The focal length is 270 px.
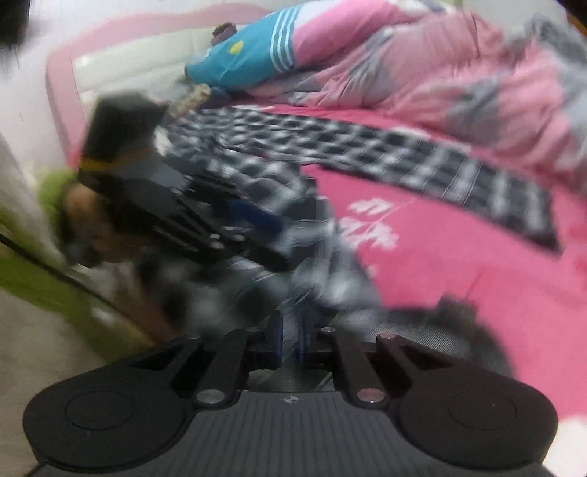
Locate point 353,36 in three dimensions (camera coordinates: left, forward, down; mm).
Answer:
(-181, 599, -606)

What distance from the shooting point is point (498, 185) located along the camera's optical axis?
0.344 m

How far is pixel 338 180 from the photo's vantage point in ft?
1.192

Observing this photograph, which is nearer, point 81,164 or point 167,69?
point 81,164

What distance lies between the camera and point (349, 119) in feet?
2.005

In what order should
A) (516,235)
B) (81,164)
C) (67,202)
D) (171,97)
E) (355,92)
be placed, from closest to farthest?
(81,164) → (67,202) → (516,235) → (355,92) → (171,97)

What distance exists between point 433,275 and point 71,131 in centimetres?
134.9

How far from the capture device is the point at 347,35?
599mm

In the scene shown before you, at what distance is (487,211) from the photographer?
11.49 inches

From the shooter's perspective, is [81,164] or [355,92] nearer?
[81,164]

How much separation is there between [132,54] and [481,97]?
1.362 m

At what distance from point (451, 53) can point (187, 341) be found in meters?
0.802

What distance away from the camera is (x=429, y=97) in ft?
1.639

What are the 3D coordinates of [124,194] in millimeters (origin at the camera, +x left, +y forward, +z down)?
(122, 174, -40)

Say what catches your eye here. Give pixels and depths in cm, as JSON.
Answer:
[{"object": "blue pillow", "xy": [241, 54], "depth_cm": 72.8}]

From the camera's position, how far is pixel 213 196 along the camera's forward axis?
0.834 feet

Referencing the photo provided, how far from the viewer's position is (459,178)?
0.360 m

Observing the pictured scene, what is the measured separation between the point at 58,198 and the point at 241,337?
0.272 m
